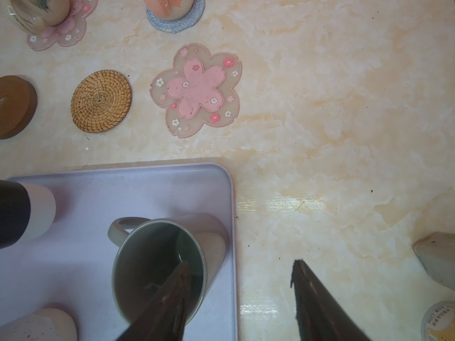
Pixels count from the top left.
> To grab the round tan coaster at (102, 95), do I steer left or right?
That's left.
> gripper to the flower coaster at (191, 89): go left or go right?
The flower coaster at (191, 89)? left.
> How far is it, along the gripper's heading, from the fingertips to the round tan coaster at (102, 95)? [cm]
About 27.8 centimetres.
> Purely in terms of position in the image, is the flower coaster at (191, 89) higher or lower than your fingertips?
In the image, the flower coaster at (191, 89) appears higher than the fingertips.
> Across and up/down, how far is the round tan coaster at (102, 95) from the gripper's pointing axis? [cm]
You'd move 23.1 centimetres left and 3.8 centimetres up.
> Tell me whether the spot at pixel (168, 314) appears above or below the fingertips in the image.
In the image, the spot at pixel (168, 314) is below the fingertips.
